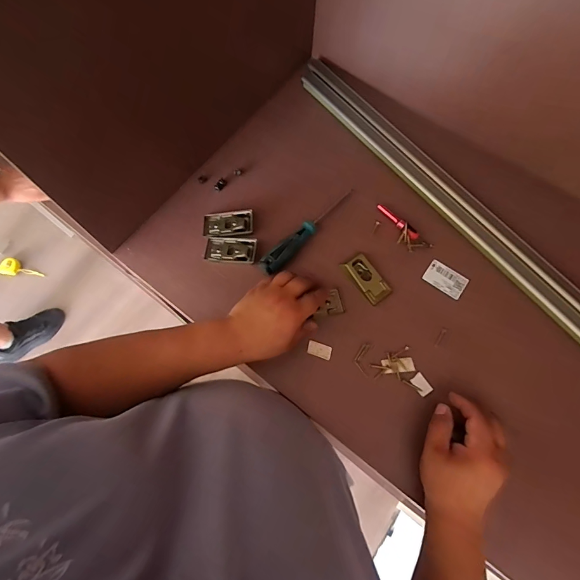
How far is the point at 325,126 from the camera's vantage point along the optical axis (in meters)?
0.665

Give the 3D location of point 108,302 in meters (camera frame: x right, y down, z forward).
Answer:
(-0.808, 0.052, 1.542)

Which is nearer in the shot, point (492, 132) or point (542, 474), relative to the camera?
point (542, 474)

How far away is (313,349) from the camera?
0.525 metres

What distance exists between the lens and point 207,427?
0.347 metres

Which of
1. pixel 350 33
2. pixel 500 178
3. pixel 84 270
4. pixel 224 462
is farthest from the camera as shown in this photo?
pixel 84 270

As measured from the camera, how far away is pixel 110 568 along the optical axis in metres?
0.197

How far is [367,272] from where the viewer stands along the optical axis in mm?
557

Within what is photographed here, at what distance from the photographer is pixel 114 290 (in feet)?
5.084

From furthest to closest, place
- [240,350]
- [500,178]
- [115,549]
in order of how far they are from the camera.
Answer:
1. [500,178]
2. [240,350]
3. [115,549]

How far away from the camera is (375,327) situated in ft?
1.761

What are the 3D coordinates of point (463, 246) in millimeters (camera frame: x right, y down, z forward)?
(270, -69, 573)

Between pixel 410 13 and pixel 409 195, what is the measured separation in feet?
1.005

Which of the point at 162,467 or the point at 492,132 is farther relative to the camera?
the point at 492,132

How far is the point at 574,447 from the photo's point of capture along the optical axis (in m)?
0.554

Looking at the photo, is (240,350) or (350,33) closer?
(240,350)

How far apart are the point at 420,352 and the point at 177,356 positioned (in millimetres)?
337

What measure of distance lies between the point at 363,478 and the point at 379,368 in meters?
0.988

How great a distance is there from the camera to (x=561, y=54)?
0.600m

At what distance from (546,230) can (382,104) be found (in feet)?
1.287

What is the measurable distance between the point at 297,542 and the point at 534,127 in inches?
29.11

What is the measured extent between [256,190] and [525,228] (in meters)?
0.515

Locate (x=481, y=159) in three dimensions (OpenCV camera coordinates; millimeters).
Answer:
(368, -253, 701)
